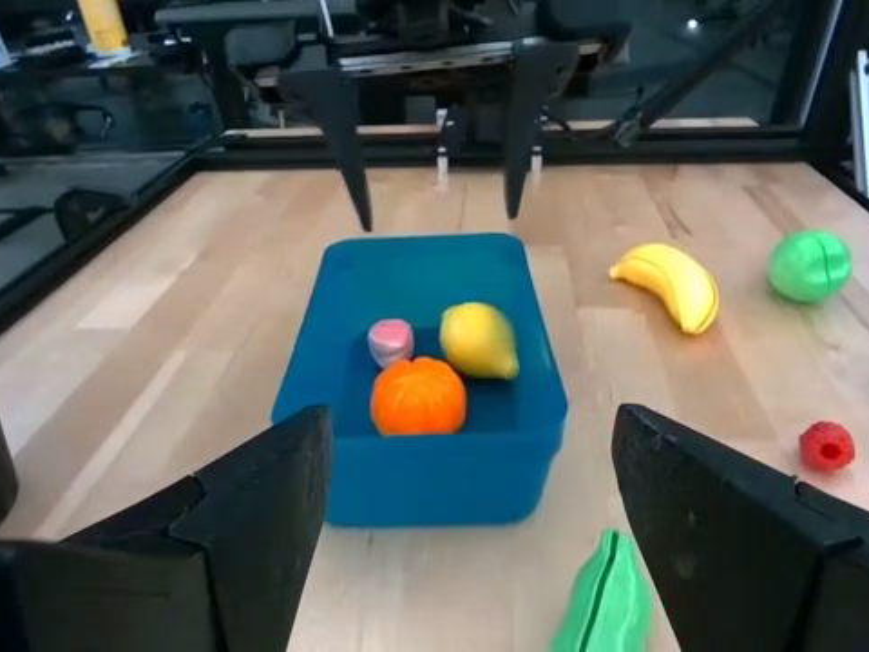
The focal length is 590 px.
In this photo, the way the red cherry seen at [826, 441] must go, left or right, to reach the orange pumpkin seen at [420, 390] is left.
In this picture, the red cherry seen at [826, 441] is positioned, with respect to the yellow fruit seen at [477, 335], to the right.
In image terms, the vertical direction the red cherry seen at [826, 441] must move to reach the yellow fruit seen at [477, 335] is up.
